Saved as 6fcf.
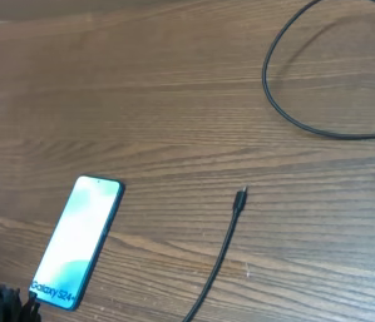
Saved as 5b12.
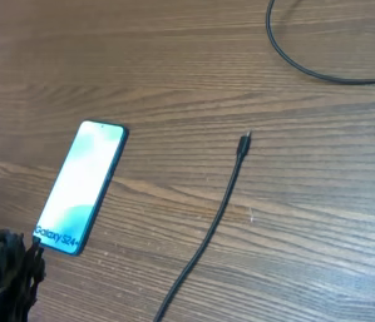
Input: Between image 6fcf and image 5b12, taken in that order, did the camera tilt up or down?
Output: down
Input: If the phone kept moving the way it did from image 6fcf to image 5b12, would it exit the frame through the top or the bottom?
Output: the top
